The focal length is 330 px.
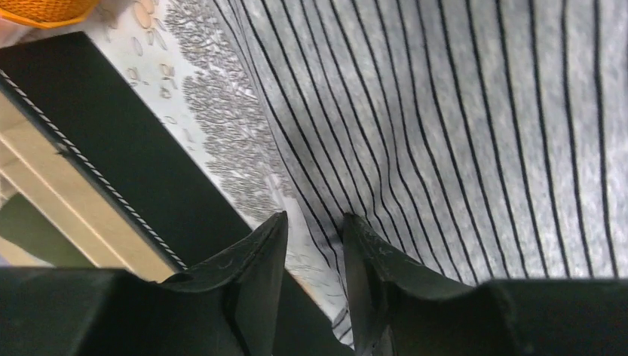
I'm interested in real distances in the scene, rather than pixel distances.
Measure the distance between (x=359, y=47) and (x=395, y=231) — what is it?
3.03 inches

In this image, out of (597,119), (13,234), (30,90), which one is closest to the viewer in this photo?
(597,119)

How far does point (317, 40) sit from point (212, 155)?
0.10m

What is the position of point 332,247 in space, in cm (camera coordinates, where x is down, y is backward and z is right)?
(3.6, -17.0, 1.0)

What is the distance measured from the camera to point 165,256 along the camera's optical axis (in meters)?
0.16

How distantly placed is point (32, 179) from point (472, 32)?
0.924ft

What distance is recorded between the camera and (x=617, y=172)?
0.09 metres

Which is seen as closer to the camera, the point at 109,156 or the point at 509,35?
the point at 509,35

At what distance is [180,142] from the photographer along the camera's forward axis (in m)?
0.19

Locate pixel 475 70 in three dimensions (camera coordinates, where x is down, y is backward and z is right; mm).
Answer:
(-30, -91, 46)

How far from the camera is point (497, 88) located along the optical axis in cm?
9.1

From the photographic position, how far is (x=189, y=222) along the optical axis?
17.5 centimetres

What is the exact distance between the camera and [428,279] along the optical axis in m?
0.07

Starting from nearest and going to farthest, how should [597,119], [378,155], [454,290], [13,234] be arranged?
[454,290] < [597,119] < [378,155] < [13,234]

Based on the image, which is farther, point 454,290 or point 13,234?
point 13,234

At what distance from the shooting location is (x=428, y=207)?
0.411 feet

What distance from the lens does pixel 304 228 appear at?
17.4 cm

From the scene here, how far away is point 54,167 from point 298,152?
161 millimetres

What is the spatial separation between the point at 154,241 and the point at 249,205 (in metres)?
0.05

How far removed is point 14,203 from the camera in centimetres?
23.3

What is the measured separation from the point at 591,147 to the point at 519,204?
0.090ft

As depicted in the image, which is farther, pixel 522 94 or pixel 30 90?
pixel 30 90

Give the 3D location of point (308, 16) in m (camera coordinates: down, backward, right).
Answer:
(-0.052, -0.105, -0.002)
